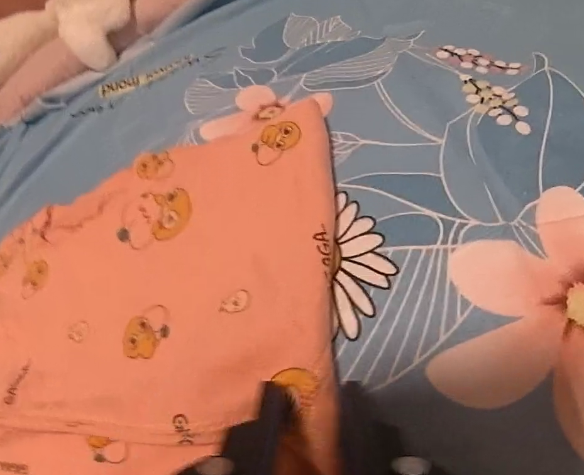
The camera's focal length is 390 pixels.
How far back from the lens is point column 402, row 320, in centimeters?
Approximately 12.7 cm
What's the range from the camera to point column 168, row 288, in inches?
Approximately 6.5 in
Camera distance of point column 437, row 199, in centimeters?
Approximately 15.3 cm
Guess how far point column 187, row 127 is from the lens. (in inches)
Approximately 10.4 in
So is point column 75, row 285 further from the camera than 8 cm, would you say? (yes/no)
Yes
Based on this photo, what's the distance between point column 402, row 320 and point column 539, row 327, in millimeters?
Approximately 48 mm
